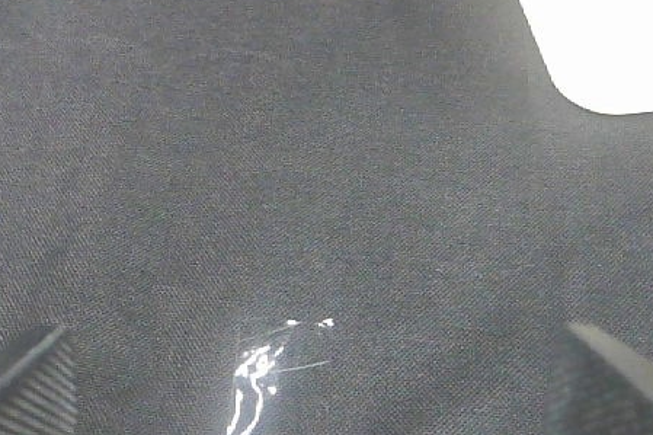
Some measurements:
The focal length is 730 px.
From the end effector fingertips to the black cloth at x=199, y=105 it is 0.321m.
